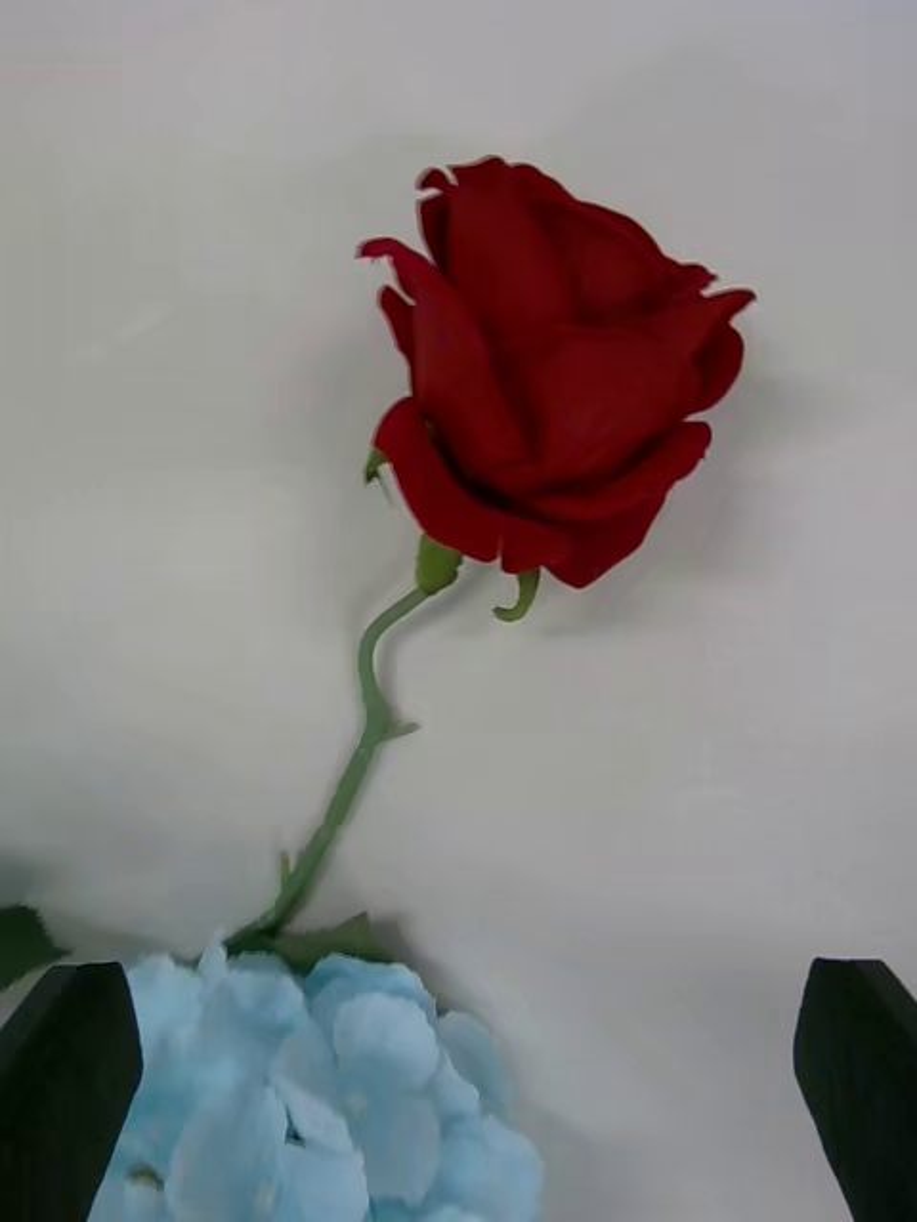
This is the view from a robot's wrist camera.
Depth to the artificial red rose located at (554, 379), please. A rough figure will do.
137 mm
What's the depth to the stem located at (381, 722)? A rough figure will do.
220 mm
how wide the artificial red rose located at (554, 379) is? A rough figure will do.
82 mm
